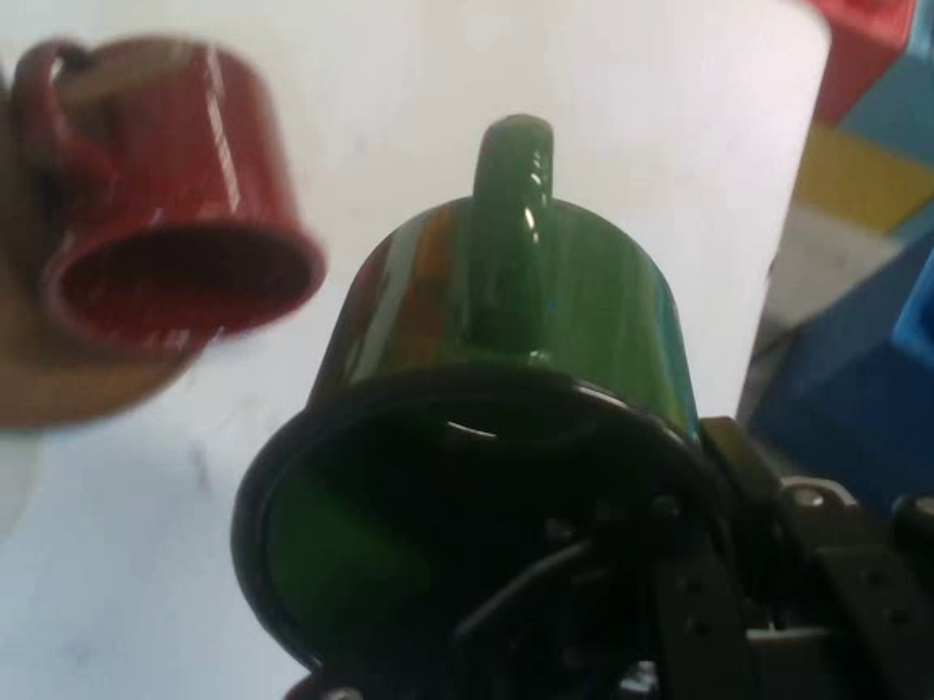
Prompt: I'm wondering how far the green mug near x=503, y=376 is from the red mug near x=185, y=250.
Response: 31.0 cm

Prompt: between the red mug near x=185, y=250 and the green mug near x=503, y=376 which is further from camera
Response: The red mug

